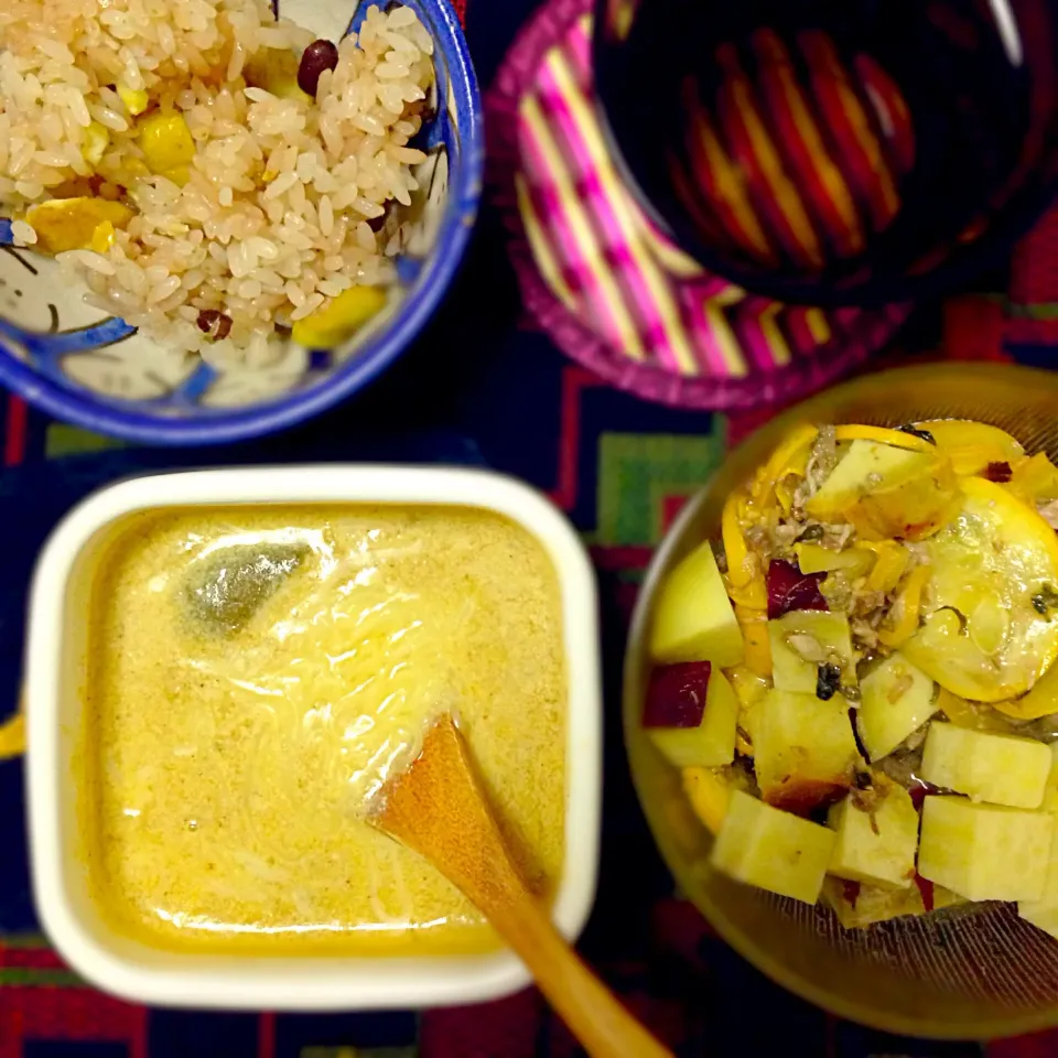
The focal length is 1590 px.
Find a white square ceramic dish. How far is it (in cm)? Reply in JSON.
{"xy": [66, 725], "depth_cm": 35.7}
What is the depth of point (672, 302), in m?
0.355
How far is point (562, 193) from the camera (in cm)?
35.8
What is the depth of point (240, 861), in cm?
37.0
